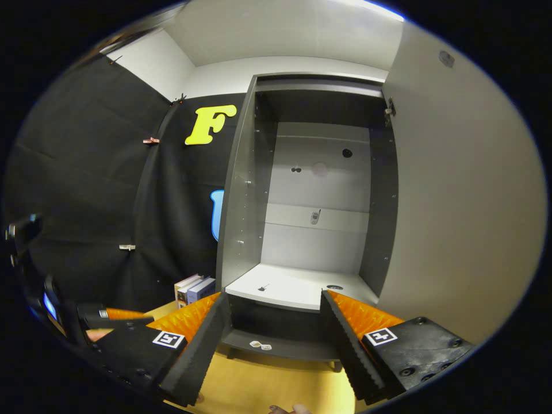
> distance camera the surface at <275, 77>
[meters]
Close to 0.385 meters.
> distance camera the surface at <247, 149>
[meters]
It's 0.420 meters away.
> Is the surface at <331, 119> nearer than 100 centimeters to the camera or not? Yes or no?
Yes.
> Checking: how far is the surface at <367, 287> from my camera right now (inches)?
I'd say 16.4 inches.
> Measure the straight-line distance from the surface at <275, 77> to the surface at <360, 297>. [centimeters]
66.8 centimeters
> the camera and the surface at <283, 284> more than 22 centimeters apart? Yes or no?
Yes.
